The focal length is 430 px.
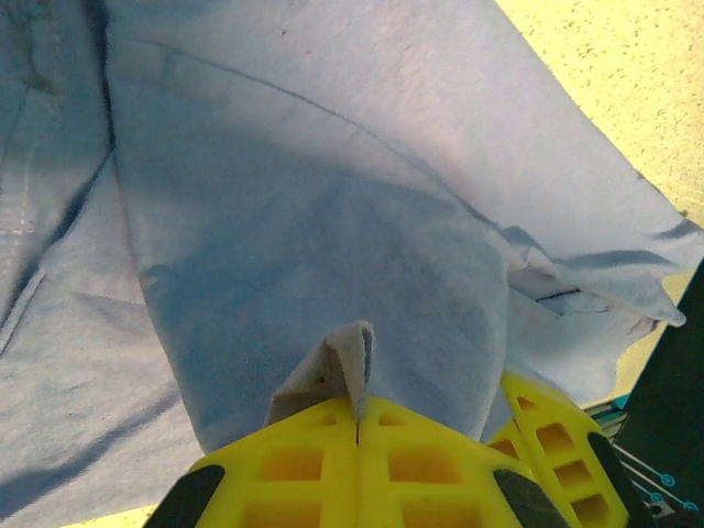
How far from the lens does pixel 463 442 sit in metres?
0.070

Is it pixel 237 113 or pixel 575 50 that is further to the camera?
pixel 575 50

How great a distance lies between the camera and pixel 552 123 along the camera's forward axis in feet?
0.869

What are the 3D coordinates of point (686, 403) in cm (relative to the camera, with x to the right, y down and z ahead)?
(52.5, 21.9, 66.4)

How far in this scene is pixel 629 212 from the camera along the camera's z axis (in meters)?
0.384

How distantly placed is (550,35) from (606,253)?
0.228 meters

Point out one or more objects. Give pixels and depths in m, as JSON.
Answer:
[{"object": "cloth", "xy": [308, 198], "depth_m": 0.174}]

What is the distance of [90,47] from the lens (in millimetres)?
116

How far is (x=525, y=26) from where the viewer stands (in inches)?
8.63

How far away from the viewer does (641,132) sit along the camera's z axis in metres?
0.347

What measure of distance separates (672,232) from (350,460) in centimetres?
54.1

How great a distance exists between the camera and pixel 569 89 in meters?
0.264

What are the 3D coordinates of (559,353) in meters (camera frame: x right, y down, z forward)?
(0.194, 0.084, 0.398)

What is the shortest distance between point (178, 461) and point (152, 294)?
0.091 m

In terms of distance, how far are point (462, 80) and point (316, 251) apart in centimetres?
11.2

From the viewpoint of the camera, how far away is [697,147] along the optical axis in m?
0.441

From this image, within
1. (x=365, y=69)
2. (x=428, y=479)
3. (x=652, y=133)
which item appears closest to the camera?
(x=428, y=479)

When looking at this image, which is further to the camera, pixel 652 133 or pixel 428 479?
pixel 652 133
